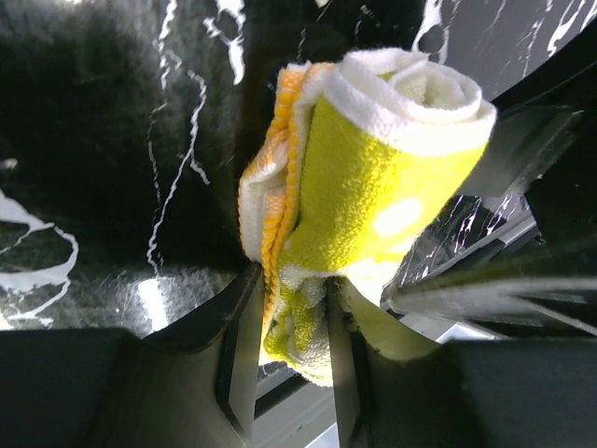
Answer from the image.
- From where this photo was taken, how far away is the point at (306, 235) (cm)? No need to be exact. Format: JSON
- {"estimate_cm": 11}
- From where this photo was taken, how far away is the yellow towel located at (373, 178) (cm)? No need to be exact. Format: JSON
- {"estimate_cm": 9}
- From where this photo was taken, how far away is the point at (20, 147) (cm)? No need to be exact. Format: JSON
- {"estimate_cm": 8}
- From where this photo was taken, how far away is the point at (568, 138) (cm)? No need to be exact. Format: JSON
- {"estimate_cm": 15}
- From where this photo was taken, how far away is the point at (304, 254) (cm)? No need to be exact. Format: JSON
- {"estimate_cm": 12}
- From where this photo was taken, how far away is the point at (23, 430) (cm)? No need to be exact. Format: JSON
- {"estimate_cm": 3}
